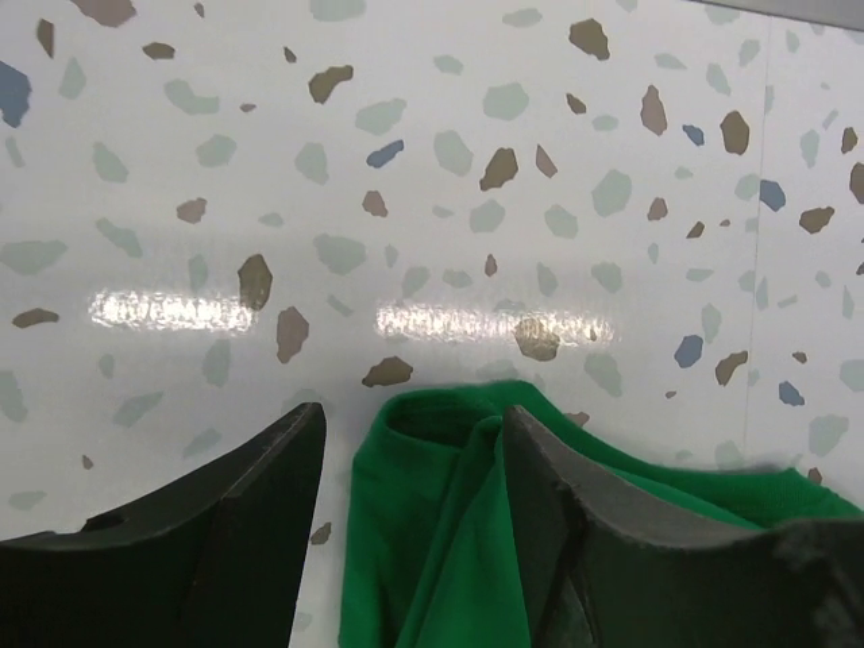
**How far would my fingertips travel in a straight line to get to the green cloth at (429, 559) in centimeters? Tell me briefly.**
Something like 6.8 cm.

